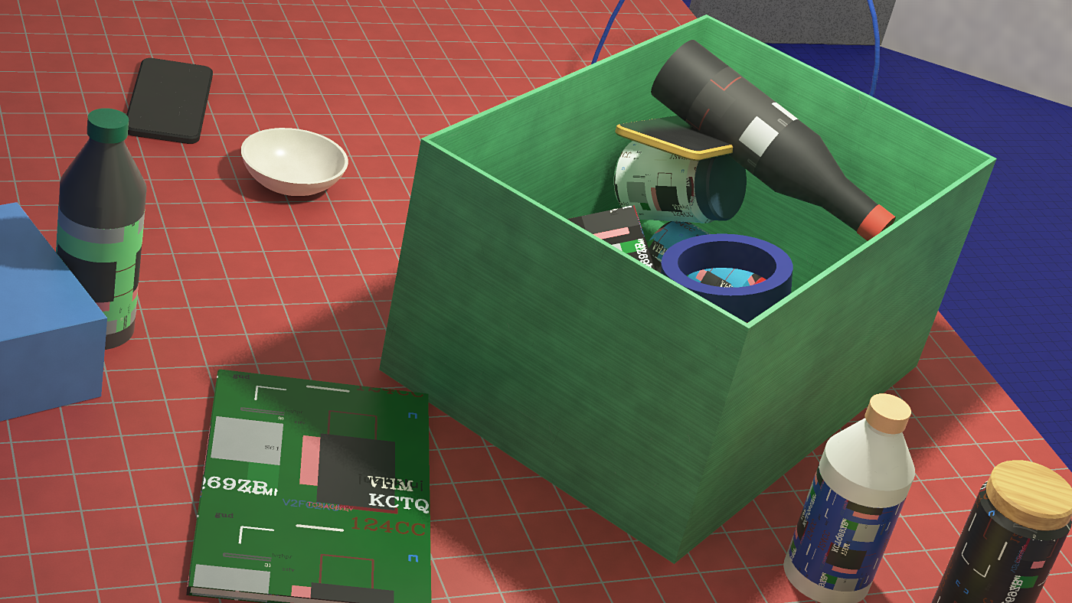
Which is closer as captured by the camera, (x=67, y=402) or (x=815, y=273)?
(x=67, y=402)

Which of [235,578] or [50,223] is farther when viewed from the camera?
[50,223]

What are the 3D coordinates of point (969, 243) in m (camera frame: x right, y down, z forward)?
(0.884, -0.118, 3.735)

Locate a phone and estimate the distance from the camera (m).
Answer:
[674, 138], 1.506 m

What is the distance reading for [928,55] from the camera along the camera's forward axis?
174.50 inches

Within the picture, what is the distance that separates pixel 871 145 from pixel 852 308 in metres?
0.238

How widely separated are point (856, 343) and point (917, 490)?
5.41 inches

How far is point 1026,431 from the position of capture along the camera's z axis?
5.282 ft

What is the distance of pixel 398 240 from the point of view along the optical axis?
1667mm

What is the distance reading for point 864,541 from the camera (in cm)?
133.5

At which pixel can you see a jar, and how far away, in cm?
(1009, 537), 128.4 cm

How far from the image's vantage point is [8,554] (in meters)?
1.250

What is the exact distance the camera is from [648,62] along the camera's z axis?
5.291 feet

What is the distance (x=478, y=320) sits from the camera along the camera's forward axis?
1.411 meters

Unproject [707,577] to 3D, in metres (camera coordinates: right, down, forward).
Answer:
(0.128, 0.206, 1.370)

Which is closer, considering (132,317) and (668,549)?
(668,549)

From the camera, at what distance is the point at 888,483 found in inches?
51.54

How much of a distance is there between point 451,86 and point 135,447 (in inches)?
27.19

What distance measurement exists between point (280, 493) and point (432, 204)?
0.810 ft
